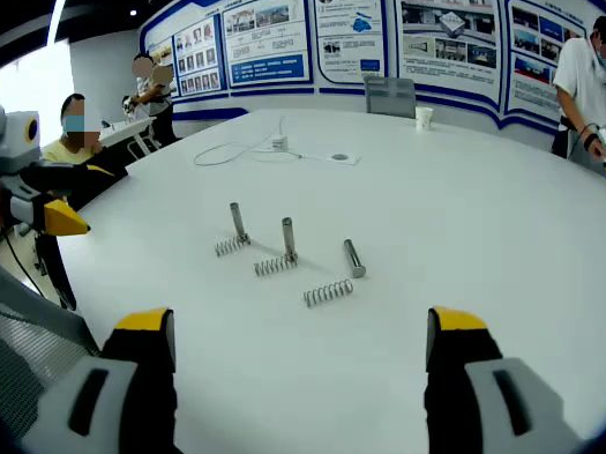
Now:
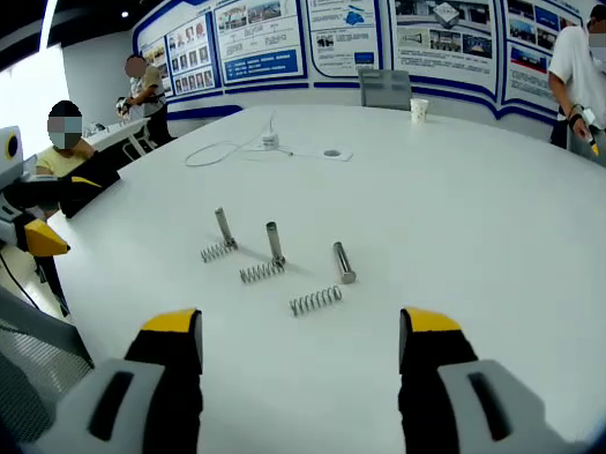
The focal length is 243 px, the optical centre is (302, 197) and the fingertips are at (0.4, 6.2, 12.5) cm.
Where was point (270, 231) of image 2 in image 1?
[286, 226]
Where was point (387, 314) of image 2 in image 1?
[400, 311]
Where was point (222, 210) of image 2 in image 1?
[236, 205]
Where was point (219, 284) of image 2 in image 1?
[233, 277]
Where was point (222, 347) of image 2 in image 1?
[234, 339]
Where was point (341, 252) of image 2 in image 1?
[351, 249]
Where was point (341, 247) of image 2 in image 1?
[351, 244]
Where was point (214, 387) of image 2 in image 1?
[227, 381]
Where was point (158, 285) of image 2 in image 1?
[169, 278]
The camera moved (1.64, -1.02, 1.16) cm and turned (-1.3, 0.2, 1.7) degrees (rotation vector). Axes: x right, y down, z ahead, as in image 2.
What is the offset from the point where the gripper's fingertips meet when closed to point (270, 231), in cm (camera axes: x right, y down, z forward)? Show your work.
In image 1: (286, 226)
Lens distortion: small
Corrected for the turn = (286, 226) rotated by (1.3, -0.2, -1.7) degrees = (286, 221)
Parallax in x = 286 − 270 = 16 px
Pixels from centre = 286 − 302 = -16 px
Depth = (focal length × move right − pixels from centre × move ahead) / parallax = (243 × 1.64 − (-16) × 1.16) / 16 = (398.52 − (-18.56)) / 16 = 417.08 / 16 = 26.1 cm
Right of the camera = (x − centre x) × depth / focal length = (270 − 302) × 26.1 / 243 = -3.4 cm
Down from the camera = (y − centre y) × depth / focal length = (231 − 197) × 26.1 / 243 = 3.7 cm
From the fingertips = (right, down, depth) − fingertips = (-3.4, 3.7, 26.1) − (0.4, 6.2, 12.5) = (-3.8, -2.5, 13.6) cm
Would closing now pinch that exact spot? no
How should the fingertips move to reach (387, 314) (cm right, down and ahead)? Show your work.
In image 1: (400, 311)
Lens distortion: noticeable, but triangulation still works here
Corrected for the turn = (400, 311) rotated by (1.3, -0.2, -1.7) degrees = (401, 301)
Parallax in x = 401 − 387 = 14 px
Pixels from centre = 401 − 302 = 99 px
Depth = (focal length × move right − pixels from centre × move ahead) / parallax = (243 × 1.64 − 99 × 1.16) / 14 = (398.52 − 114.84) / 14 = 283.68 / 14 = 20.3 cm
Right of the camera ≈ 8.1 cm
Down from the camera ≈ 11.2 cm
From the fingertips = (right, down, depth) − fingertips = (8.1, 11.2, 20.3) − (0.4, 6.2, 12.5) = (7.7, 5.0, 7.8) cm
Would closing now pinch that exact spot? no
